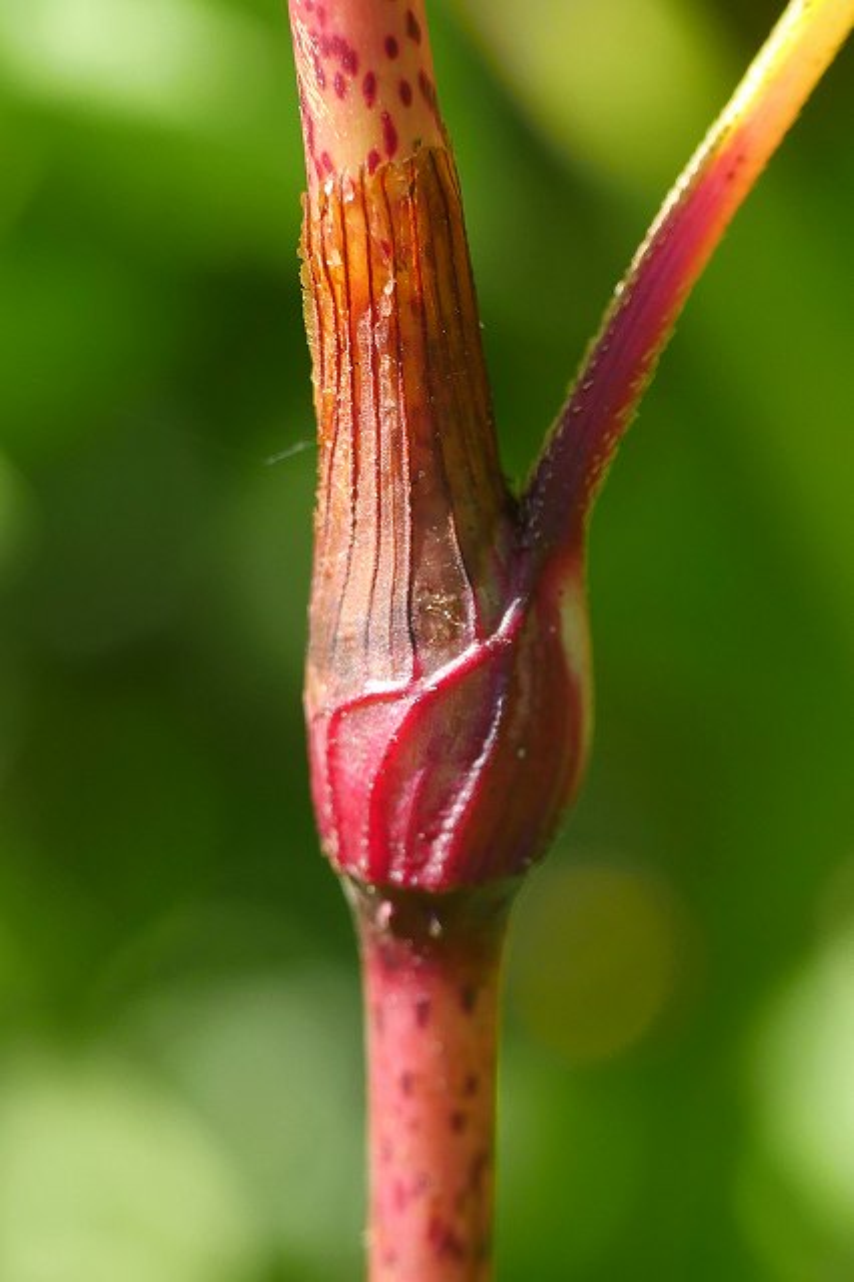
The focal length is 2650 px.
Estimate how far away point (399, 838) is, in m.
0.07
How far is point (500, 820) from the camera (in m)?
0.07
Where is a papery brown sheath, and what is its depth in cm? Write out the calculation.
Position in the image: (423, 561)
Edge pixels: (375, 171), (460, 886)
Size in pixels = √((460 − 375)² + (886 − 171)²) = 720 px
True size ≈ 2.0 cm
Depth = focal length × true size ÷ size in pixels = 2650 × 2.0 ÷ 720 = 7.4 cm
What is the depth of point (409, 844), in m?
0.07
